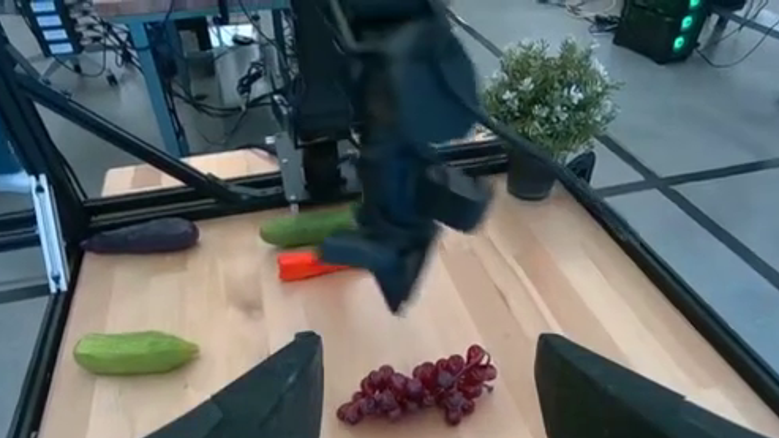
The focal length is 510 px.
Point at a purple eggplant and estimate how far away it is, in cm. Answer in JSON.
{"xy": [169, 234], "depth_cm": 68.6}
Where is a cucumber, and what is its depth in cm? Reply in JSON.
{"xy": [130, 353], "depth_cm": 53.2}
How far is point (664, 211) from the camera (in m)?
2.209
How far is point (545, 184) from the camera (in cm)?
75.2
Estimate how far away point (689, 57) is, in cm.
348.2
